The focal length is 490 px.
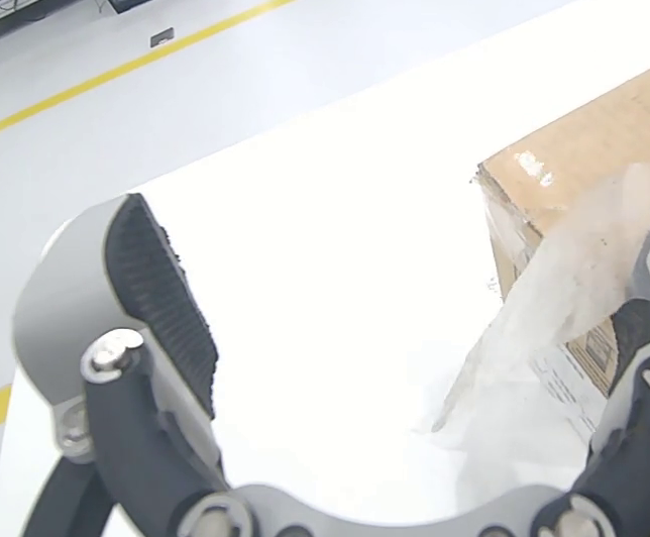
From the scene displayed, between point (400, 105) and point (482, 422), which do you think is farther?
point (400, 105)

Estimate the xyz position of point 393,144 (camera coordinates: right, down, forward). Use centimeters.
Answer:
(6.3, -11.6, 44.4)

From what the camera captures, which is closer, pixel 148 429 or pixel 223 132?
pixel 148 429

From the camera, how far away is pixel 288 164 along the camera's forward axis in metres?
0.481

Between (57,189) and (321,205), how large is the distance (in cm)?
161.6

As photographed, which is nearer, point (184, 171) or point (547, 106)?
point (547, 106)

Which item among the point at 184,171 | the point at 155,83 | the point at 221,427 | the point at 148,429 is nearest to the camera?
the point at 148,429

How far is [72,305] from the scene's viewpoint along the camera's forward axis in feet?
0.278

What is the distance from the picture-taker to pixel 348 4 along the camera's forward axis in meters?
1.848

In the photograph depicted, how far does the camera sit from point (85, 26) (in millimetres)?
2554

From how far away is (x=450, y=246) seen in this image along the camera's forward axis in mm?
366

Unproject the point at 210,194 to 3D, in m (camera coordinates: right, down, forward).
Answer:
(-0.113, -0.074, 0.498)

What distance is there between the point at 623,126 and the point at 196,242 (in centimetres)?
37.9

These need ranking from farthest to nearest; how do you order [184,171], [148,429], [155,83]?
[155,83] > [184,171] > [148,429]

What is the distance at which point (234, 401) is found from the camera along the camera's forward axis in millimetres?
366

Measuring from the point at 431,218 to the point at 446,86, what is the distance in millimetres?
165

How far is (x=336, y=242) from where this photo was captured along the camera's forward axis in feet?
1.339

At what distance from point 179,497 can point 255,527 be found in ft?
0.039

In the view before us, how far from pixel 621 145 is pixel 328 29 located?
1.845 metres

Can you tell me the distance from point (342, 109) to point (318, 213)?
0.136 meters

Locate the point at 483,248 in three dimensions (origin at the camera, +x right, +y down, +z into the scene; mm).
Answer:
(120, -14, 355)

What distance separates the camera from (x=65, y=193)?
1722mm

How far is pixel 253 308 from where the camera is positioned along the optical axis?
403mm
